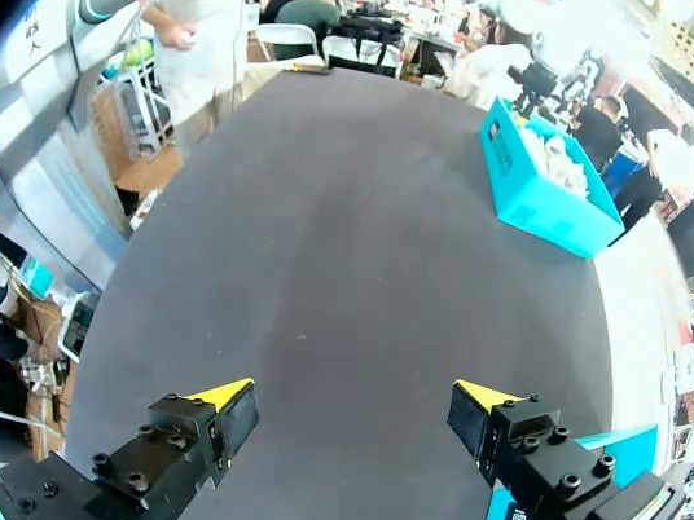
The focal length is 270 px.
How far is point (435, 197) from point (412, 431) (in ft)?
1.297

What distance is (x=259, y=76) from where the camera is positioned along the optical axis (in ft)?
3.808

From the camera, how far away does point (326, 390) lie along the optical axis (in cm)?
29.5

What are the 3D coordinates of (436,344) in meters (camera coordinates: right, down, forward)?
(0.120, 0.112, 0.337)

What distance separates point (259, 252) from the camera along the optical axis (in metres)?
0.380

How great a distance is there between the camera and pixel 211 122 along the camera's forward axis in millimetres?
921

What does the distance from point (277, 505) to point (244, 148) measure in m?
0.606

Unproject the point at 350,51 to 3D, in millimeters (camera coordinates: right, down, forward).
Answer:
(7, -1122, 1140)

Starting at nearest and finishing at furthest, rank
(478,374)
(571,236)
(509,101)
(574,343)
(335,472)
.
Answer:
(335,472) → (478,374) → (574,343) → (571,236) → (509,101)

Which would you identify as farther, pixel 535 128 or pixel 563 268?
pixel 535 128

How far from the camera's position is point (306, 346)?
0.320 metres

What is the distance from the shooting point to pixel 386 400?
0.294 meters

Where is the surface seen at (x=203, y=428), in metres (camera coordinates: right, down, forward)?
(-0.044, 0.050, 0.063)

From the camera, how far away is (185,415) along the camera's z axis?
0.203 ft

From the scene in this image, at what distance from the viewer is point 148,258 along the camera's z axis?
0.355 meters

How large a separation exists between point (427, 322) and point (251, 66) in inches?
58.78

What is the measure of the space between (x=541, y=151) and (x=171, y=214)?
30.93 inches

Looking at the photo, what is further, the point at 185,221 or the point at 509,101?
the point at 509,101

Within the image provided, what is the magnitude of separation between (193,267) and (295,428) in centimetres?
26.5

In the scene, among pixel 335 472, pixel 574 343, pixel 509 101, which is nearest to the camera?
pixel 335 472

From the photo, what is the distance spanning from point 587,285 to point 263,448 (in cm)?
68.5

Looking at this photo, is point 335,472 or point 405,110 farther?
point 405,110

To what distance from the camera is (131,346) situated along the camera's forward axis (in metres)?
0.282
